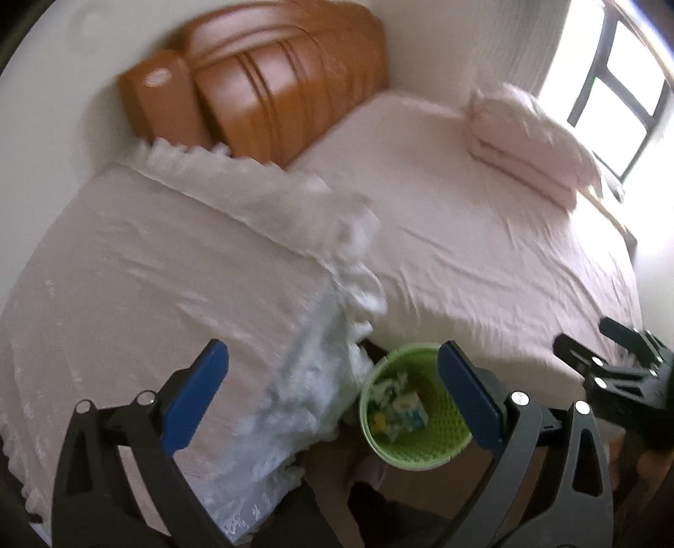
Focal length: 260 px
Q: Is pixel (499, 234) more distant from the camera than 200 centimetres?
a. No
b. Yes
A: a
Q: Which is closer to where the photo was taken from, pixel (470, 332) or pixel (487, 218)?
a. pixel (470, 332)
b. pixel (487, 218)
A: a
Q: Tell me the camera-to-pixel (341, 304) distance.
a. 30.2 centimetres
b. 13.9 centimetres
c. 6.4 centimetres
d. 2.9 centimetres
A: a
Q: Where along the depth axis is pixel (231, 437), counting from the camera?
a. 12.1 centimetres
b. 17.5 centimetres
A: b
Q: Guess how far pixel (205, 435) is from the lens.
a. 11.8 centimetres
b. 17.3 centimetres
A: b
